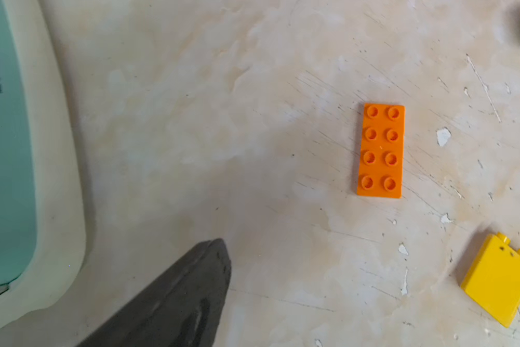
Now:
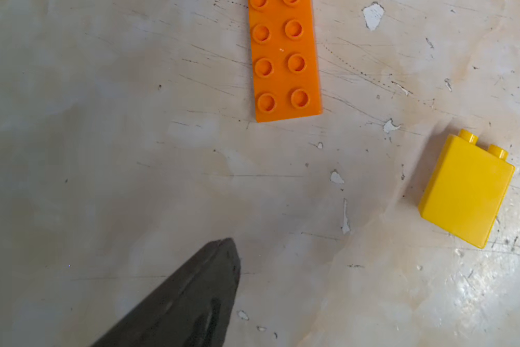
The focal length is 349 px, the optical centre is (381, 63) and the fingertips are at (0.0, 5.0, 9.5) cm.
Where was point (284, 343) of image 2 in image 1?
out of view
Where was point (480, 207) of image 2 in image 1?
[507, 296]
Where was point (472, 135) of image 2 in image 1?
[506, 237]
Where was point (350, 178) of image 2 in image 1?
[413, 252]
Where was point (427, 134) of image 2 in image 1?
[472, 231]
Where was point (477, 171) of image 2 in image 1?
[507, 266]
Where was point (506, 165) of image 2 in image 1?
out of view
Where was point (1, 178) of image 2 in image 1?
[176, 196]
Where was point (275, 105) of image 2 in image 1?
[372, 185]
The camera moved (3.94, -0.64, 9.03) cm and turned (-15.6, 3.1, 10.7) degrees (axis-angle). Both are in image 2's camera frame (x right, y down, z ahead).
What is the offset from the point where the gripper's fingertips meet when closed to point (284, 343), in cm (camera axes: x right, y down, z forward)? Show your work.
Match in image 1: out of view, so can't triangulate
Estimated depth ~ 16.7 cm
Right of the camera ~ -4.7 cm
Down from the camera ~ 12.5 cm
Offset = (right, down, depth) - fingertips = (-4.7, 12.5, 16.7) - (0.0, 5.0, 9.5) = (-4.7, 7.5, 7.2) cm
Between the fingers? no
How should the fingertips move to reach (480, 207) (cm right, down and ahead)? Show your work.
Match in image 1: (507, 296)
Lens distortion: small, but non-square pixels can throw off triangulation
Estimated depth ~ 16.0 cm
Right of the camera ~ 4.5 cm
Down from the camera ~ 6.2 cm
Offset = (right, down, depth) - fingertips = (4.5, 6.2, 16.0) - (0.0, 5.0, 9.5) = (4.5, 1.2, 6.5) cm
Between the fingers? no
